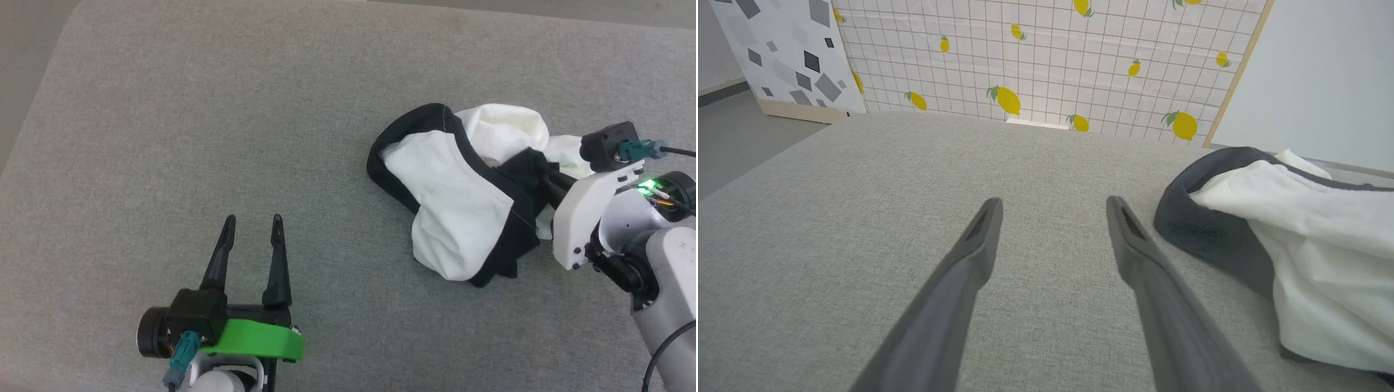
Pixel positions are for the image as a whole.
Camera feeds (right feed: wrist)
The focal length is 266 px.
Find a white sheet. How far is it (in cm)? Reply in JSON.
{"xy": [1322, 247], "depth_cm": 14.4}
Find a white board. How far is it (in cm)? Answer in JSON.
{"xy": [784, 54], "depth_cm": 91.0}
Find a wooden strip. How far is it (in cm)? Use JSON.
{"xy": [1236, 82], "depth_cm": 75.2}
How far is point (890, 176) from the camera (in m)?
0.275
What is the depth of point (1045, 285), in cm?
18.6
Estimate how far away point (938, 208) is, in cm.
24.0
